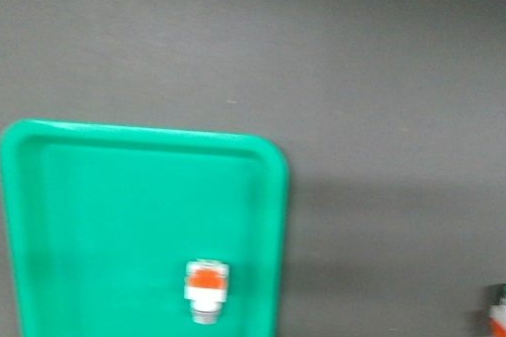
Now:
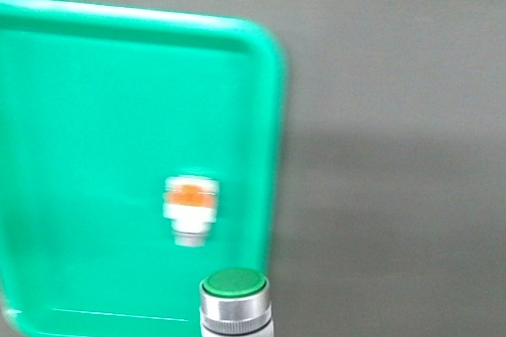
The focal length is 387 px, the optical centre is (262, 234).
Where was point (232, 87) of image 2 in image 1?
[241, 186]
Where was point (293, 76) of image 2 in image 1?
[294, 175]
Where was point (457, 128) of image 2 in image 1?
[437, 215]
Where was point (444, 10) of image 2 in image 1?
[417, 122]
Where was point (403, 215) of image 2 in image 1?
[395, 290]
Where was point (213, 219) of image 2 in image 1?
[223, 299]
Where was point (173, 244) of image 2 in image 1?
[191, 321]
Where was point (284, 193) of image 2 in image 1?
[288, 273]
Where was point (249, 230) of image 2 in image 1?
[257, 308]
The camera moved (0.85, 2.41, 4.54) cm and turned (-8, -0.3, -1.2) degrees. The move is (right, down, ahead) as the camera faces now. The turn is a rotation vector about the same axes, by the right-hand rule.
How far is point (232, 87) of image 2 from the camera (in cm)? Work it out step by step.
Match in image 1: (241, 186)
Lens distortion: small
With the camera's turn undone = (241, 186) rotated by (8, 0.3, 1.2) degrees = (244, 129)
Parallax in y = 129 - 87 = 42 px
Pixels from centre = 129 - 234 = -105 px
Depth = (focal length · move down - pixels from centre · move ahead) / parallax = (387 · 2.41 - (-105) · 4.54) / 42 = (932.67 - (-476.7)) / 42 = 1409.37 / 42 = 33.6 cm
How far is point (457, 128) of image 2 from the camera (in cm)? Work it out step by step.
Match in image 1: (437, 215)
Lens distortion: small
With the camera's turn undone = (437, 215) rotated by (8, 0.3, 1.2) degrees = (443, 164)
Parallax in y = 164 - 128 = 36 px
Pixels from centre = 164 - 234 = -70 px
Depth = (focal length · move down - pixels from centre · move ahead) / parallax = (387 · 2.41 - (-70) · 4.54) / 36 = (932.67 - (-317.8)) / 36 = 1250.47 / 36 = 34.7 cm
